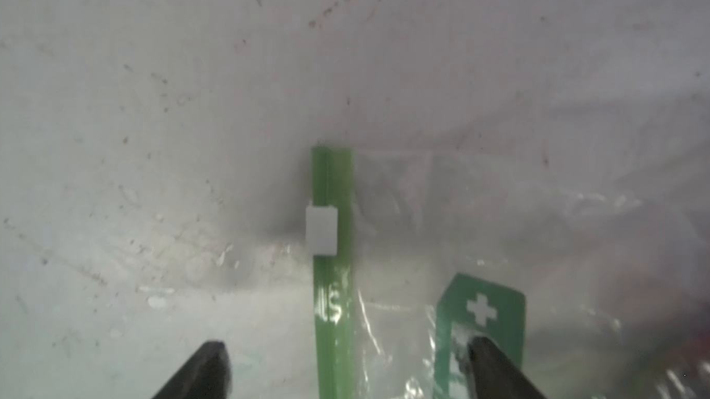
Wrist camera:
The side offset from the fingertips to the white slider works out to 8 millimeters to the left.
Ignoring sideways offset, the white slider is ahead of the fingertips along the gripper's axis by 29 millimeters.
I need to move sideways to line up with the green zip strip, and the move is 5 millimeters to the left.
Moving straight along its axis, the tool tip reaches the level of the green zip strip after 21 millimeters.
